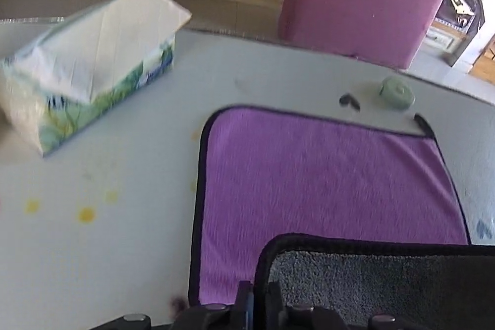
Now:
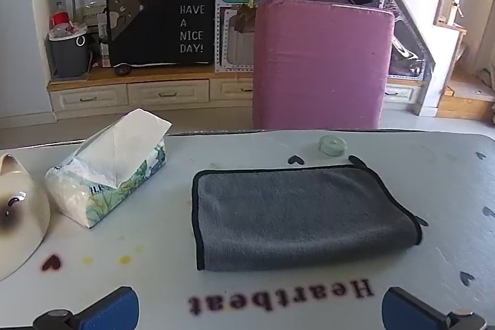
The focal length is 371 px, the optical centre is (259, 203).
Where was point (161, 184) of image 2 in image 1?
[159, 97]
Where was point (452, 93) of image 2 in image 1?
[491, 57]
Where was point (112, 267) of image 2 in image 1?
[66, 223]
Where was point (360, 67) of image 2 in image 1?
[409, 0]
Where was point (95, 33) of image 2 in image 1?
out of view
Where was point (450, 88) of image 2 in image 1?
[491, 51]
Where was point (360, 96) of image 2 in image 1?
[400, 30]
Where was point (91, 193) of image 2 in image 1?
[48, 108]
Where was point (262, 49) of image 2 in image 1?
out of view
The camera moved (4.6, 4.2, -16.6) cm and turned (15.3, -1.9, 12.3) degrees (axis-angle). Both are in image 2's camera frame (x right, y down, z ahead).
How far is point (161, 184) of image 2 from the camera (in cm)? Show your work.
Match in image 1: (159, 97)
Lens distortion: too large to triangulate
Depth ≈ 54.2 cm
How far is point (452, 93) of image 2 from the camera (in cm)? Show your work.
Match in image 1: (491, 57)
Lens distortion: too large to triangulate
Depth ≈ 230.8 cm
